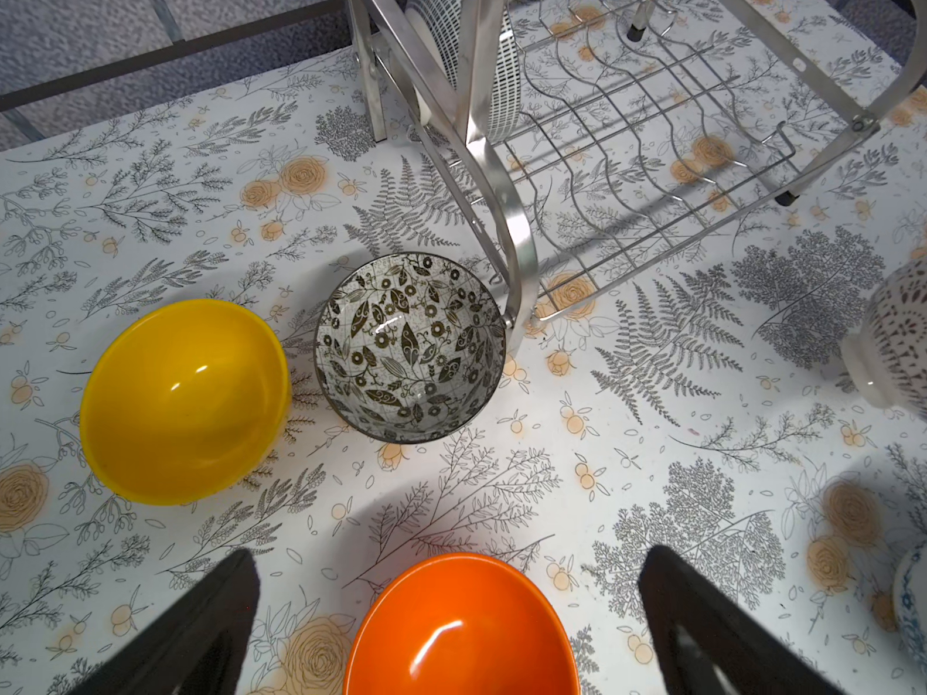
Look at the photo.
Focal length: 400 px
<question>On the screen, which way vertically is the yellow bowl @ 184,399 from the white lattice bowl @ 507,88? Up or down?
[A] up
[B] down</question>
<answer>B</answer>
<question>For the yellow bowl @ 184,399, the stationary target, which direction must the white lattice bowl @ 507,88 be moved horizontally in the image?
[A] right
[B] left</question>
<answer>B</answer>
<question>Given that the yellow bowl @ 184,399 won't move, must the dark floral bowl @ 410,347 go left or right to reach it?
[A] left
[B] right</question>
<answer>A</answer>
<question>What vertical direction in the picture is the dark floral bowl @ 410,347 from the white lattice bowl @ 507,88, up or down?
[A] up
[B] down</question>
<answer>B</answer>
